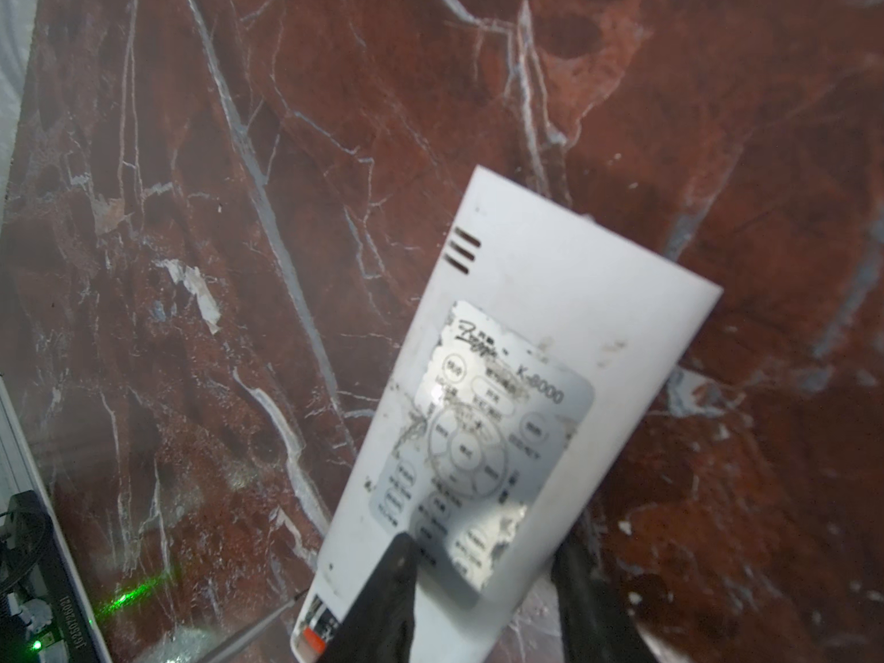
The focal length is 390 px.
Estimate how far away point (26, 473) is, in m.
0.287
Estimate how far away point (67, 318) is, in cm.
23.5
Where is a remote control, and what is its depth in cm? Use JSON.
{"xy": [512, 370], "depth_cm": 8.0}
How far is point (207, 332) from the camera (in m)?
0.165
